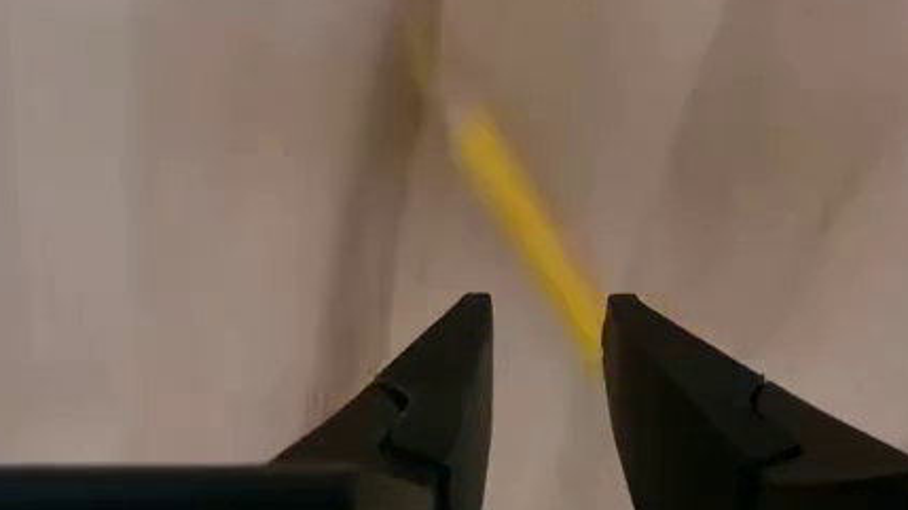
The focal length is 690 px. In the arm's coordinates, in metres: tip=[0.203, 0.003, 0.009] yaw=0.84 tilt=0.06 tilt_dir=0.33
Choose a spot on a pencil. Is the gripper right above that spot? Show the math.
Pencil: pixel (513, 210)
Spot straight below the gripper: (541, 262)
Error right in the image ≈ -0.005 m
Error up in the image ≈ 0.012 m
Image right, in the arm's axes = (cos(yaw), sin(yaw)) = (cos(0.84), sin(0.84)) = (0.667, 0.745)
Image up, in the arm's axes = (-sin(yaw), cos(yaw)) = (-0.745, 0.667)
Move = error right × image right + error up × image up = -0.005 × (0.667, 0.745) + 0.012 × (-0.745, 0.667) = (-0.012, 0.004) m
Target = tip + move = (0.203, 0.003) + (-0.012, 0.004) = (0.191, 0.007) m
Length of the move = √((-0.012)² + 0.004²) = 0.013 m
Lined up (within 0.02 m)? 0.013 < 0.02, so yes
